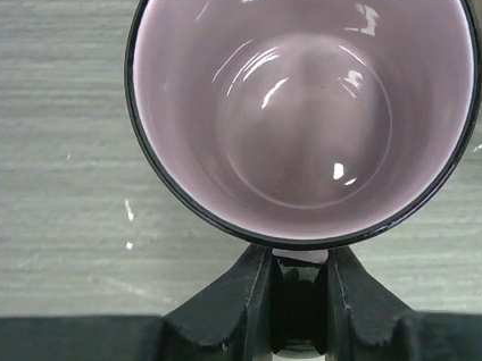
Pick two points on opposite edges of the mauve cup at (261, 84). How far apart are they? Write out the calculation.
Real size ≈ 8.5 cm
Edges: (126, 84), (480, 84)
Size in the image = 480 − 126 = 354 px
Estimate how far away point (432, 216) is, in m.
0.22
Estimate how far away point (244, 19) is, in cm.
13.3
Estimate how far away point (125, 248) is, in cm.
21.9
